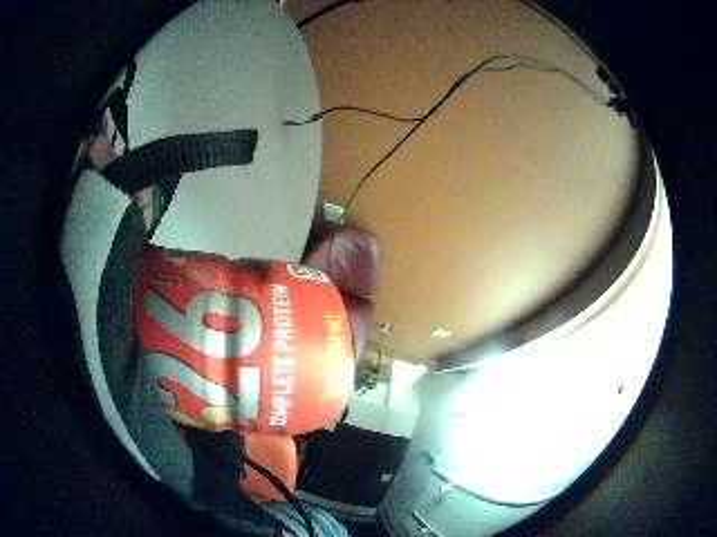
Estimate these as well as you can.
How much farther from the camera is the spot at column 299, row 249 than the spot at column 276, row 137 in m?
Answer: Approximately 0.252 m
Estimate the distance between the camera and the spot at column 487, row 164. (Unit: m)
Answer: Approximately 0.472 m
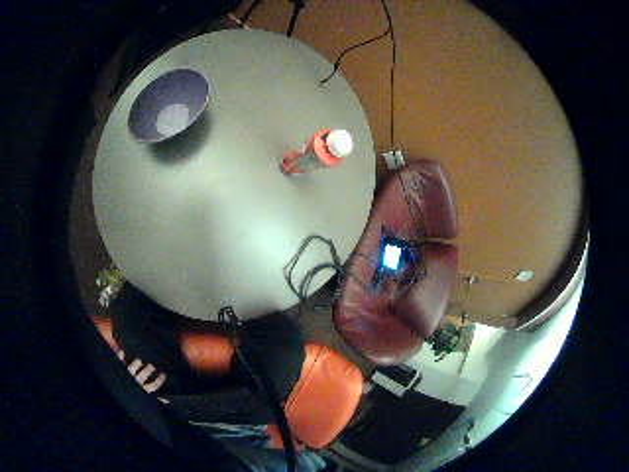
How much farther from the camera is the spot at column 258, row 177 than the spot at column 189, row 209 in m?
Answer: Approximately 0.080 m
Estimate the distance between the camera and the spot at column 282, row 118. (Unit: m)
Answer: Approximately 0.327 m
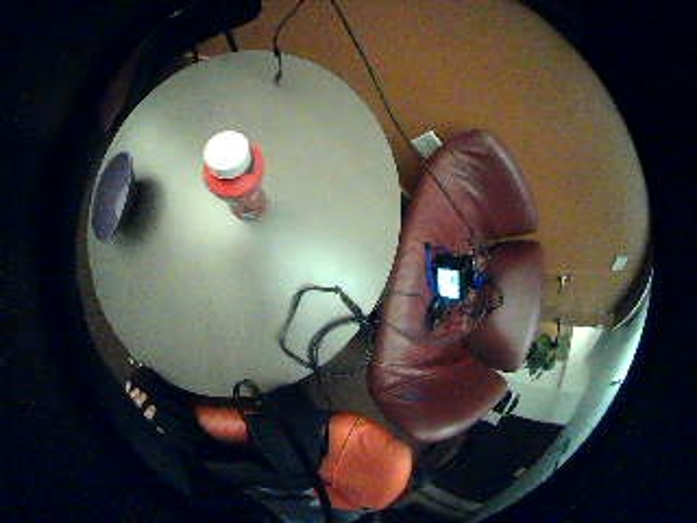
Estimate the distance between the camera and the spot at column 332, row 103. (Unit: m)
Answer: Approximately 0.325 m
